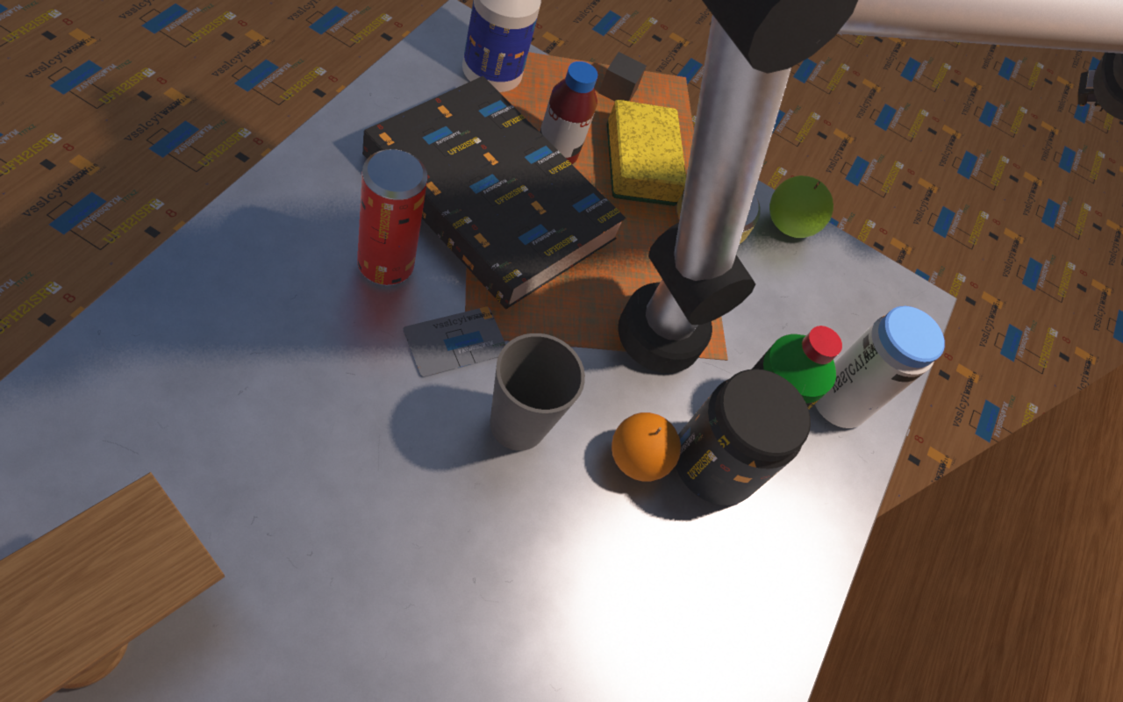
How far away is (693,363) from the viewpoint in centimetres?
84.5

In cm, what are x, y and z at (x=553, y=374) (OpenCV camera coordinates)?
(-0.7, 2.0, 74.1)

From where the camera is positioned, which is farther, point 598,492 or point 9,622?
point 598,492

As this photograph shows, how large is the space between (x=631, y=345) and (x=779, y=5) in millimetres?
434

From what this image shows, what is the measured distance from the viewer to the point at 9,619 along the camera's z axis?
529mm

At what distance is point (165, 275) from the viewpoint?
2.525ft

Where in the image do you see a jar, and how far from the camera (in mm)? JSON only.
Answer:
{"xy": [742, 436], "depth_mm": 692}

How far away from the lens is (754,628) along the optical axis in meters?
0.732

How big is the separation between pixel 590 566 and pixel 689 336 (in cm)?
23.6

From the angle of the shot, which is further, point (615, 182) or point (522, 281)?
point (615, 182)

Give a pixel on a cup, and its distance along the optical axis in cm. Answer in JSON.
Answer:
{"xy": [534, 384], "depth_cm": 76.3}

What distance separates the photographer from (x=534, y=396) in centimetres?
77.5

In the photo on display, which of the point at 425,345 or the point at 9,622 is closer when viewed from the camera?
the point at 9,622

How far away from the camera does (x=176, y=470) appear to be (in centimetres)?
68.7

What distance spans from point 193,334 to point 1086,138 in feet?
7.554

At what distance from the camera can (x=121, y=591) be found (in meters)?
0.550

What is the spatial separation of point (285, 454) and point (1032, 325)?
168.5 cm

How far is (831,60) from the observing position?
2158mm

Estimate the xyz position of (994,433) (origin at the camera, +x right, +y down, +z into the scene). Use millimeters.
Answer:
(838, 160, 1685)
